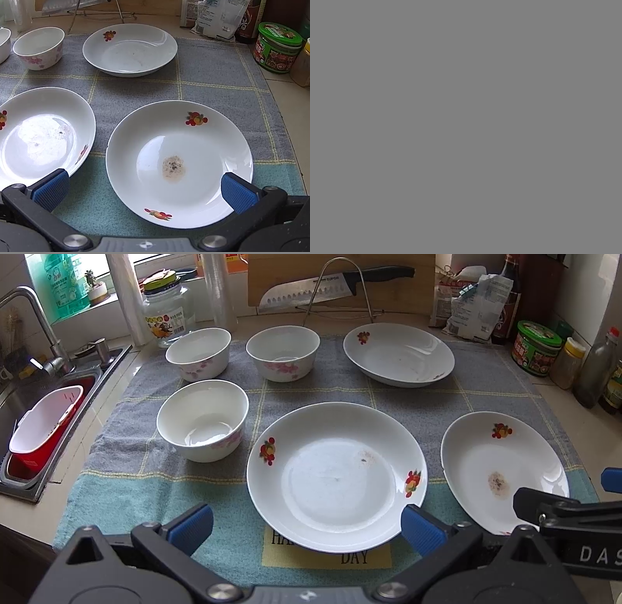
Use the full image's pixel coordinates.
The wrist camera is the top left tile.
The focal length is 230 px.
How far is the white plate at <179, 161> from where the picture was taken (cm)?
30.4 cm
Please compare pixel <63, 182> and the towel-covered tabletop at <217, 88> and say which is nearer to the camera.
pixel <63, 182>
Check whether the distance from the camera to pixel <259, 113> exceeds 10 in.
yes
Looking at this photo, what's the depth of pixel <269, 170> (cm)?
30.9 cm
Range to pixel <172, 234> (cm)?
25.0 cm
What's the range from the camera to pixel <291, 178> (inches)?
11.7 in
